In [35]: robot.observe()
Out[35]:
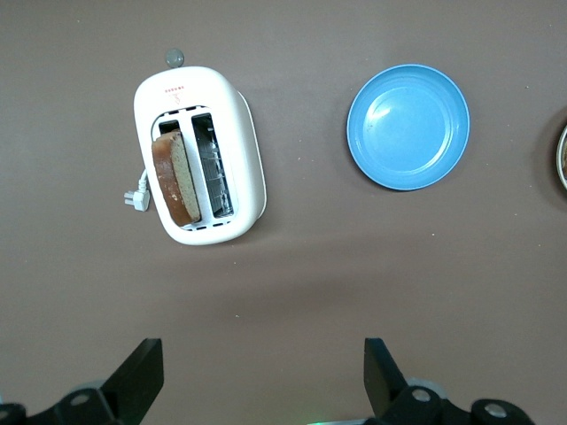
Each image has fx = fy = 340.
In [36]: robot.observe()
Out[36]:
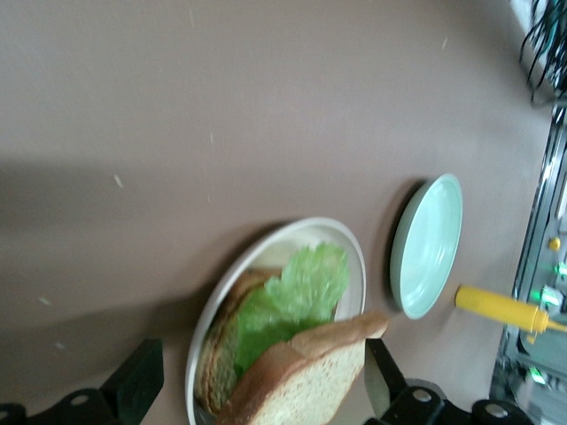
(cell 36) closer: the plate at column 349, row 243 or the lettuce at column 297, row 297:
The lettuce
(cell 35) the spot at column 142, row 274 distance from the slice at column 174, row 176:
327 mm
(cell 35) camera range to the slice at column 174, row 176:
362 mm
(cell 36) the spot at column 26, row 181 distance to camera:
152 mm
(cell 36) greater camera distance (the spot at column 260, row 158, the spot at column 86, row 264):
The spot at column 260, row 158
